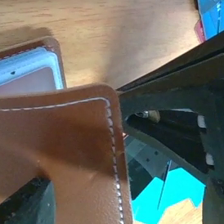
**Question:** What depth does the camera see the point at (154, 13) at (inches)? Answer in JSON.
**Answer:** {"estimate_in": 7.2}

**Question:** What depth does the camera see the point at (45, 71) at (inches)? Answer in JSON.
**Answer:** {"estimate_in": 5.5}

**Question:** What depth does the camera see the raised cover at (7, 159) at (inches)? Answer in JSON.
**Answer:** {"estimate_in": 3.8}

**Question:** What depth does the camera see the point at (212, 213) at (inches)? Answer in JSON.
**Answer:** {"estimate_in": 3.6}

